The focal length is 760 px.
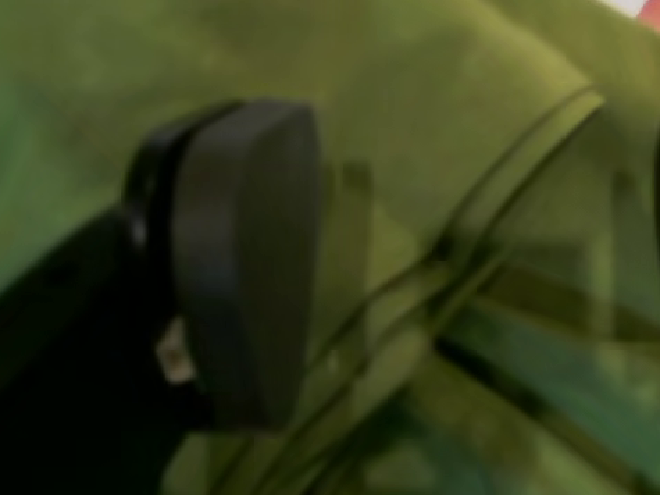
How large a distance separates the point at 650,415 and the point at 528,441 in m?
0.028

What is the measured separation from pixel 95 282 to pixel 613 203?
0.116 meters

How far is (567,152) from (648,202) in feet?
0.069

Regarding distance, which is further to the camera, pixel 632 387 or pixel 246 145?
pixel 632 387

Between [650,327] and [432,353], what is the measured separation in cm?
5.1

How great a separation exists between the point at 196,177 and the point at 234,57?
0.249ft

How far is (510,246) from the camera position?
16.8 centimetres

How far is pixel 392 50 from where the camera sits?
5.79 inches

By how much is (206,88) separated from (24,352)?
0.304 ft

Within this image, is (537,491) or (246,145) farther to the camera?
(537,491)

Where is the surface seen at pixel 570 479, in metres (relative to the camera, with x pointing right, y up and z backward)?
(0.054, -0.052, -0.166)

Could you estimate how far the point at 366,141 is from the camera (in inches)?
6.01

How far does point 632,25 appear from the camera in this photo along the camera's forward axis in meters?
0.156

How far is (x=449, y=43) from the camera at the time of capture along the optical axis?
0.473 feet

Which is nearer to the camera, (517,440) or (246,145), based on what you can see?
(246,145)

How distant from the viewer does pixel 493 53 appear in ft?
0.469

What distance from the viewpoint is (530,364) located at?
0.557 feet

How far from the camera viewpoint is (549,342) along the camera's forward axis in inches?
6.56

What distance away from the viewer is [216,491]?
7.43 inches

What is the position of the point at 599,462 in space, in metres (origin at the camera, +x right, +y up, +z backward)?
(0.062, -0.050, -0.168)

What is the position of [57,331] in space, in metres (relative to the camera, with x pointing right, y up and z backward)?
(-0.025, -0.008, -0.077)
